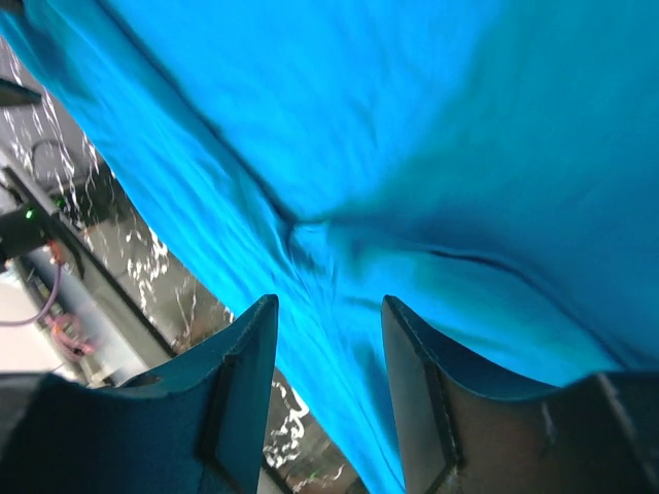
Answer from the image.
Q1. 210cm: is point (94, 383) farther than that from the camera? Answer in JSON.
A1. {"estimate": false}

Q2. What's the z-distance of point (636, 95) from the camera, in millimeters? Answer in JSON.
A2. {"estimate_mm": 90}

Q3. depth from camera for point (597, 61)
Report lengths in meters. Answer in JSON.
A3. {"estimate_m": 0.092}

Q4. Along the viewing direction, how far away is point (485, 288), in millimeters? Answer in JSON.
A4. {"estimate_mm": 135}

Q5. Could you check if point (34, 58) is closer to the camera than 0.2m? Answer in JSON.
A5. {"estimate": false}

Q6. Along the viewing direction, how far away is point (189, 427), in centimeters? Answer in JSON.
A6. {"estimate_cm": 6.0}

